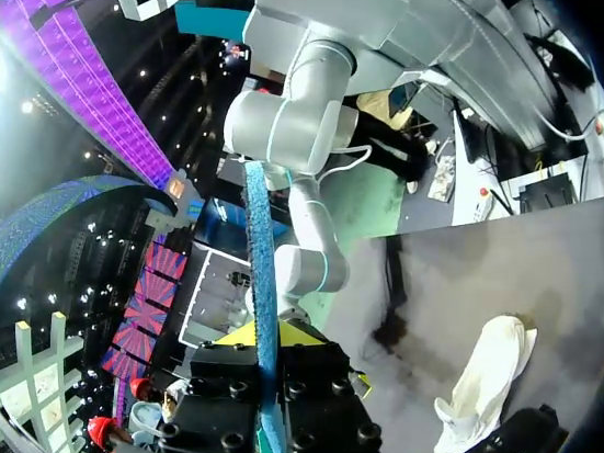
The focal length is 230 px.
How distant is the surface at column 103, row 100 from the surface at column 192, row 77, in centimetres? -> 293.9 cm
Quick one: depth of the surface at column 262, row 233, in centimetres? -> 7.5 cm
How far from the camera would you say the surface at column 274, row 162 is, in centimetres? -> 36.9 cm
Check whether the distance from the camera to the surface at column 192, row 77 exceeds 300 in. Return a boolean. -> False
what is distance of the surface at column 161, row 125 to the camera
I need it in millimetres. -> 4580 mm
